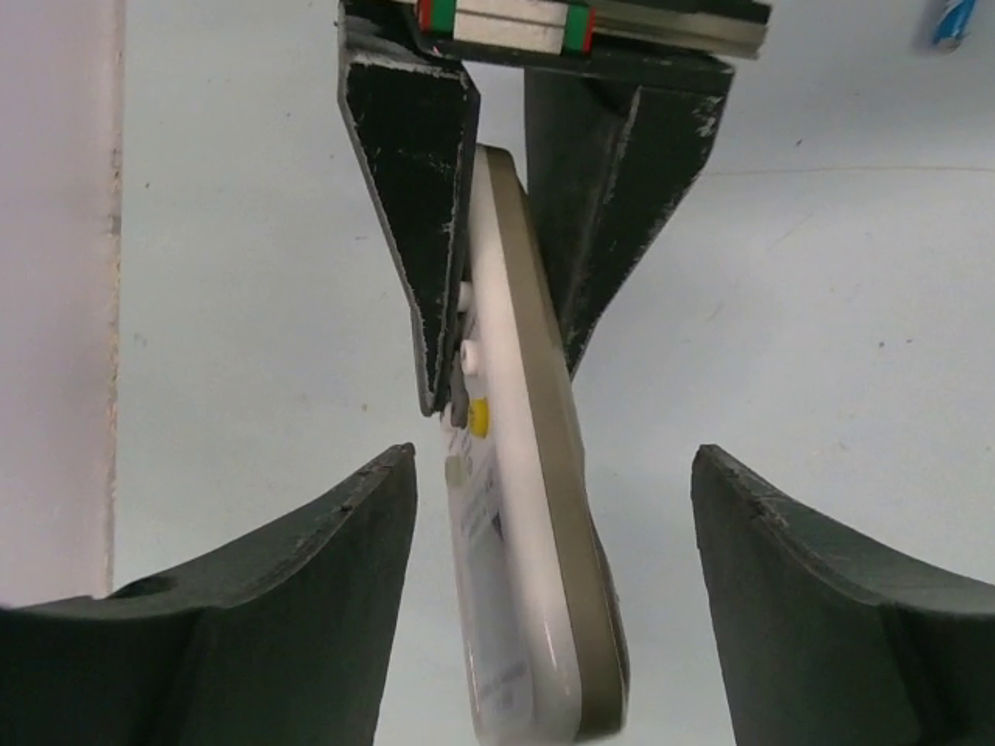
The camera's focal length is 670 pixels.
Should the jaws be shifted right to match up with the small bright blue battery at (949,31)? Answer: yes
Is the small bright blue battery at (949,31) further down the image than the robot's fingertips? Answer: no
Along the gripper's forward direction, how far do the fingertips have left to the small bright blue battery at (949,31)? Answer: approx. 20.0 cm
